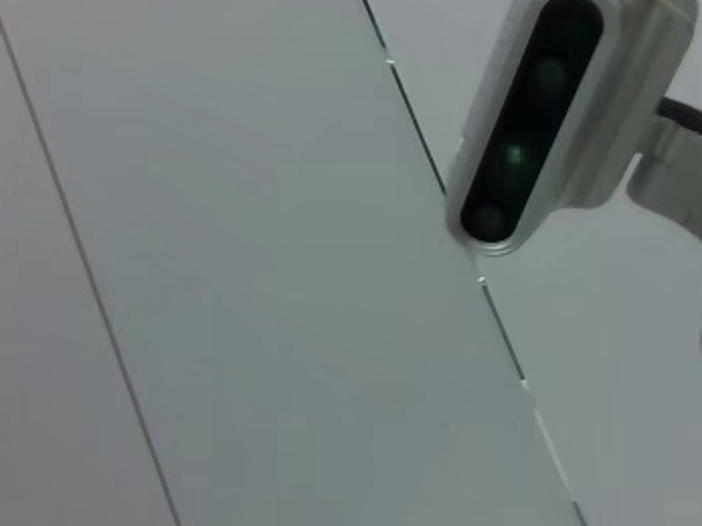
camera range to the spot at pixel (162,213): 69 cm
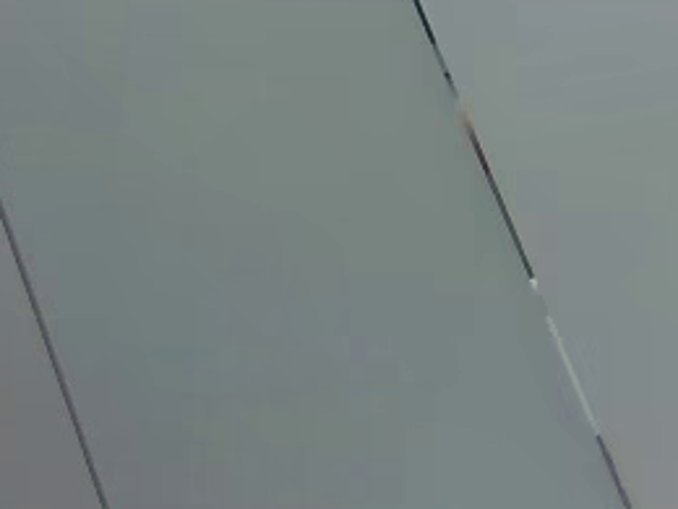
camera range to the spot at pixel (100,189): 67 cm
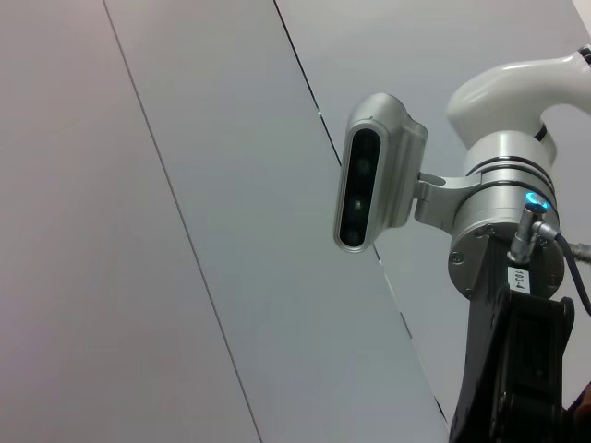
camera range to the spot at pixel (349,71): 93 cm
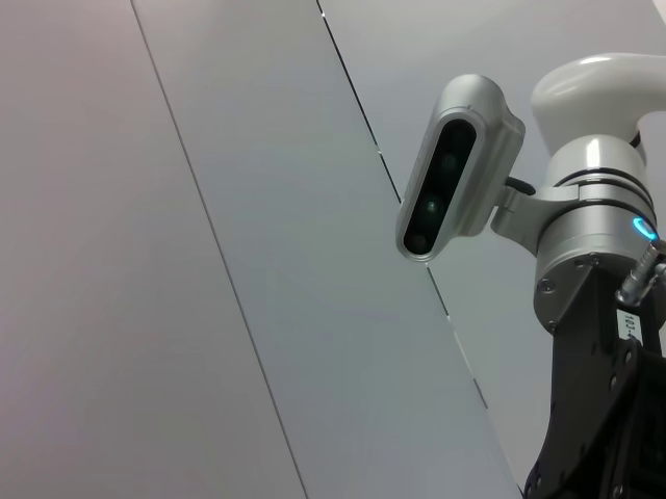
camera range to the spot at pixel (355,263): 81 cm
